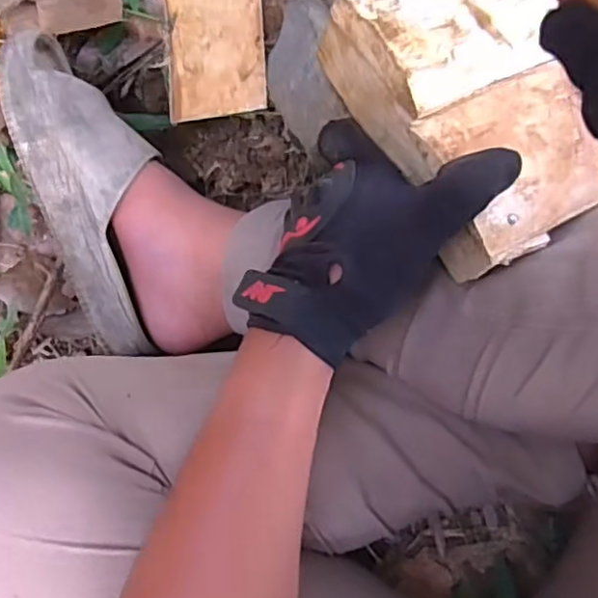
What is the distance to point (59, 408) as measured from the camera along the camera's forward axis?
0.39 meters

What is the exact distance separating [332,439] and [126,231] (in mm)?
222

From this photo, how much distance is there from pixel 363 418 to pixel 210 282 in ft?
0.51

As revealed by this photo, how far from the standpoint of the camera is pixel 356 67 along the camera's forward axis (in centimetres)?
38.5

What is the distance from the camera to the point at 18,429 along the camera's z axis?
1.237ft

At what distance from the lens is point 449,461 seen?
1.458 feet

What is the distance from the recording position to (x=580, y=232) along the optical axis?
371mm

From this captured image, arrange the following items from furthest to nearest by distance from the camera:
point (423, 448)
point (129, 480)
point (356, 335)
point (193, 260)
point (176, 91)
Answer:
point (176, 91) > point (193, 260) > point (423, 448) > point (129, 480) > point (356, 335)

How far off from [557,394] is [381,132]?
0.18 meters

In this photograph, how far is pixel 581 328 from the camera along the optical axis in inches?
14.08

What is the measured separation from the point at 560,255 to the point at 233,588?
247 millimetres

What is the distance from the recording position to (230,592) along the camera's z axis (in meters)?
0.33

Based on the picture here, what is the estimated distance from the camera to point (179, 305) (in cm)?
49.6

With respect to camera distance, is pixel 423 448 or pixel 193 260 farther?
pixel 193 260

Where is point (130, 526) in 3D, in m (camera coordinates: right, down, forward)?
(-0.099, 0.132, 0.384)

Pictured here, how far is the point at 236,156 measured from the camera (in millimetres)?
551

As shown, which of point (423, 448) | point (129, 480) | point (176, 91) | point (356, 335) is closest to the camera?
point (356, 335)

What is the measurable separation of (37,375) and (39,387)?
0.01 m

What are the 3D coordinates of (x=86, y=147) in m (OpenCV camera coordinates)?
(-0.166, -0.119, 0.486)

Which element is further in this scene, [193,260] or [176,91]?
[176,91]

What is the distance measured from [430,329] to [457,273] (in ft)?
0.14

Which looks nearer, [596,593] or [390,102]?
[390,102]

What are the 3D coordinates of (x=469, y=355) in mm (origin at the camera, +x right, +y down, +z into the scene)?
(99, 32, 390)
